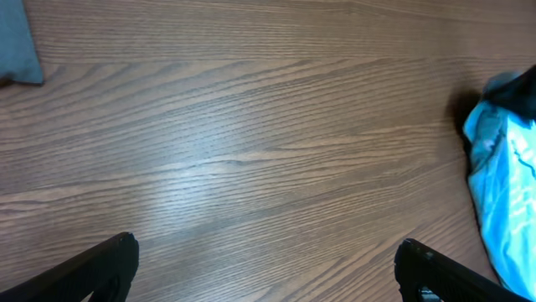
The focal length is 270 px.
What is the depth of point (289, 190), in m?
0.355
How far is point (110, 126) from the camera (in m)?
0.284
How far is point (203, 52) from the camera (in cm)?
33.8
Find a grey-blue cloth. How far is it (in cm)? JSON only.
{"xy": [19, 62], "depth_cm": 23.7}
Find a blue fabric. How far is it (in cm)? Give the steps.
Position in the image: (499, 133)
Opposite edges: (499, 107), (499, 277)
Apparent span = 277 - 107 = 170 px
Actual span ≈ 29.9 cm
Distance from the camera = focal length · actual span / apparent span = 270 · 29.9 / 170 = 47.5 cm
